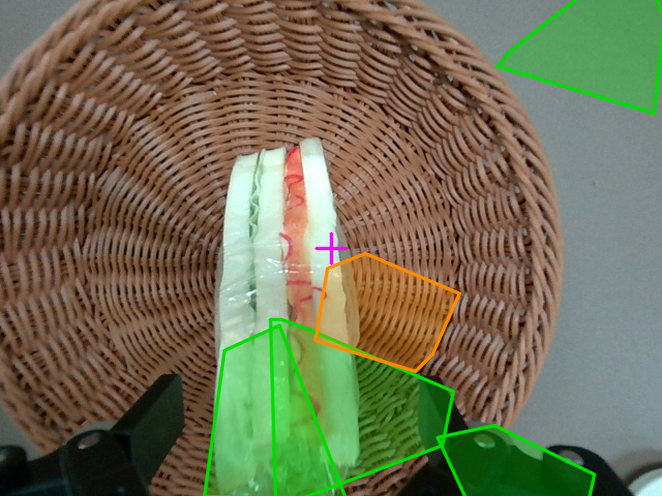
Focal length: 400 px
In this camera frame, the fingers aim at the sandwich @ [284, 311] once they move up.
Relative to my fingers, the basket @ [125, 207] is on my left.
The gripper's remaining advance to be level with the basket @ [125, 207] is 0.08 m.
